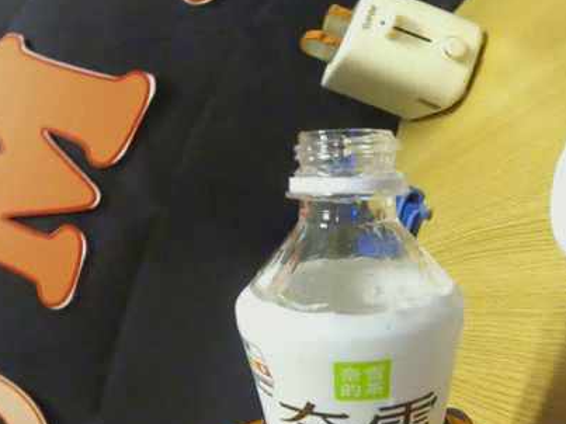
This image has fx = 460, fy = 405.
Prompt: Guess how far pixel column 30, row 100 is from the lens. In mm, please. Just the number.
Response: 593

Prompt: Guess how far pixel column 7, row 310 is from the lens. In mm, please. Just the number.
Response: 566

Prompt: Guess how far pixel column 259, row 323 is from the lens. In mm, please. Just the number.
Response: 102

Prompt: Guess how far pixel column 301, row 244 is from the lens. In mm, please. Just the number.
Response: 113

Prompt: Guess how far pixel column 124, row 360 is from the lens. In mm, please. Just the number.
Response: 589

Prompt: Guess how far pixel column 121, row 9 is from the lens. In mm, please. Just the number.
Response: 594

